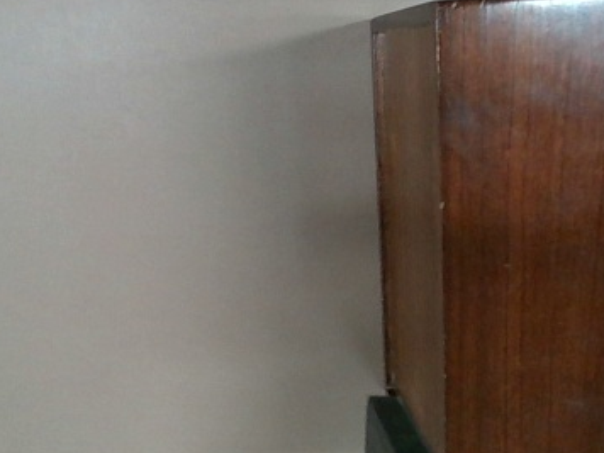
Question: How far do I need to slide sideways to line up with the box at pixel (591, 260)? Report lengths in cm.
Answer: right by 23 cm

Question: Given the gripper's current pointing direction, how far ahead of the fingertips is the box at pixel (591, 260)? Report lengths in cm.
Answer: 21 cm

